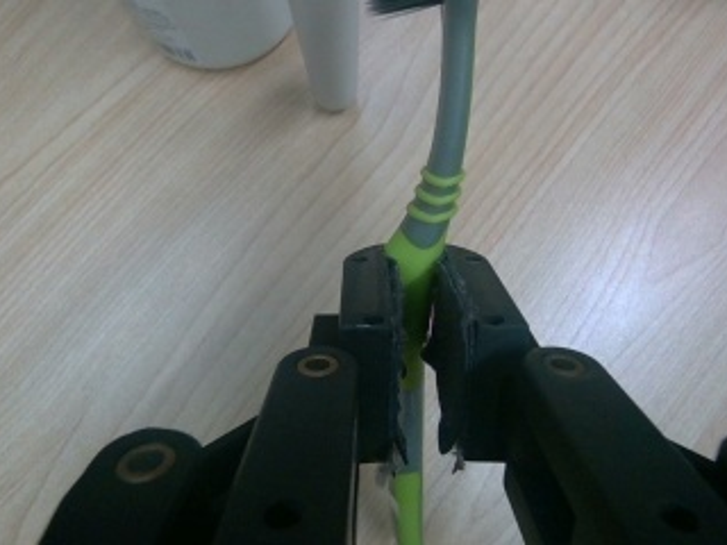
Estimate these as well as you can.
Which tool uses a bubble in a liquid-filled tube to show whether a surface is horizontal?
A spirit level
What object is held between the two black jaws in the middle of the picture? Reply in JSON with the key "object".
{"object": "toothbrush"}
How far from the camera would you say the toothbrush at (441, 171) is in centimeters? Return JSON.
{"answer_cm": 9.1}
Checking: how far is the table at (55, 228) from my camera right now in centimeters? Return JSON.
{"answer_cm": 19.2}
How far apart, point to point, are the table at (55, 228) and the toothbrush at (441, 171) in centimeters? Return JSON.
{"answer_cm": 16.8}
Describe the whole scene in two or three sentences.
A black two-jawed gripper holds a green and grey toothbrush above a pale surface with a wood-grain pattern. At the top left, parts of a white rounded container and a whitish tapered object can be seen on the surface.
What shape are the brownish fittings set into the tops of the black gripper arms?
Round rings
Between the surface at (171, 505) and the surface at (280, 46), what's closest to the camera? Return JSON.
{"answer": "surface at (171, 505)"}
